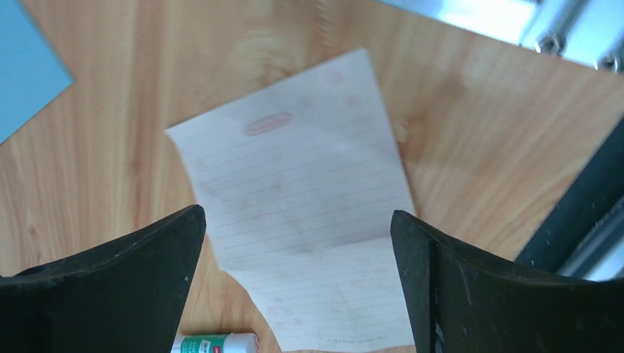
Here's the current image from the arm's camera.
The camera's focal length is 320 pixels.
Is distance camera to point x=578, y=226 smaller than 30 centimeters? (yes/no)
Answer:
yes
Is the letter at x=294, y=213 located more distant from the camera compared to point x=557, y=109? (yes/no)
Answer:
yes
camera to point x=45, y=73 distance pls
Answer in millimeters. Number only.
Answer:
220
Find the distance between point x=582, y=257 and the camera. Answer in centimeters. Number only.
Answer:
17.6
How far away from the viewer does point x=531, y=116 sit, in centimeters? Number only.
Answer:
15.4
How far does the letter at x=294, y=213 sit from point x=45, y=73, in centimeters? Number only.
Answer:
20.2
